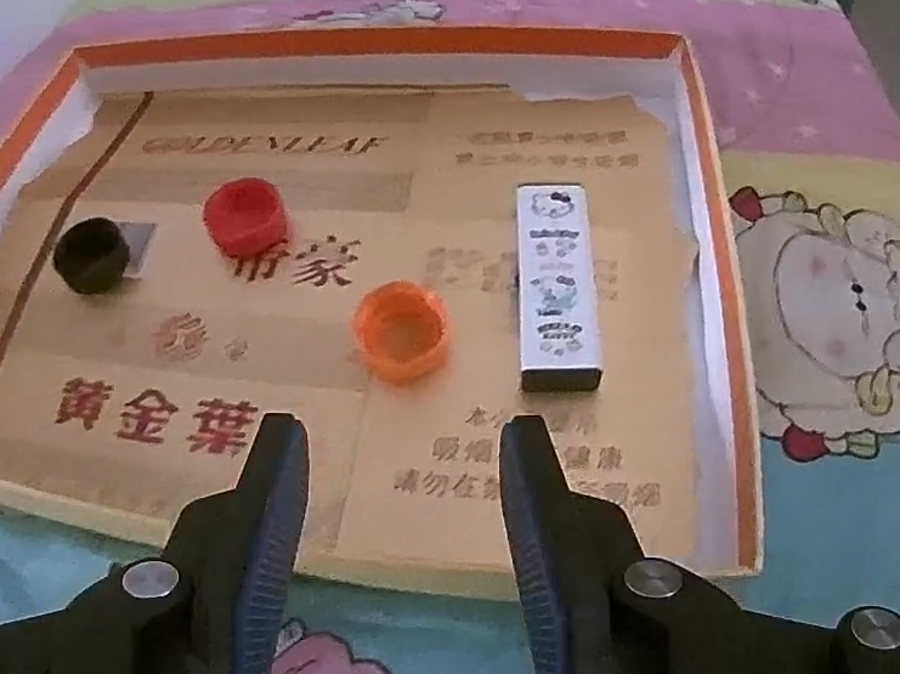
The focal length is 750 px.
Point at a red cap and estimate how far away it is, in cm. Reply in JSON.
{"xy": [247, 214], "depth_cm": 27.9}
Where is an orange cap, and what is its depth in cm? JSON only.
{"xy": [402, 330], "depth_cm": 24.2}
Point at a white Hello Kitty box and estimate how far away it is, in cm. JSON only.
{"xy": [558, 301], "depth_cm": 23.3}
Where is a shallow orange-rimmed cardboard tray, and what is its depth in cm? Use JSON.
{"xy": [725, 283], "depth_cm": 21.7}
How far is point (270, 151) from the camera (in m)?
0.318
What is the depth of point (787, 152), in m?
0.288
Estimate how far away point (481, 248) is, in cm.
26.5
